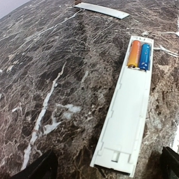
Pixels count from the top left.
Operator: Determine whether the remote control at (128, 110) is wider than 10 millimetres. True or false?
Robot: true
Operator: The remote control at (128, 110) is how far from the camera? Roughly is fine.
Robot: 99 millimetres
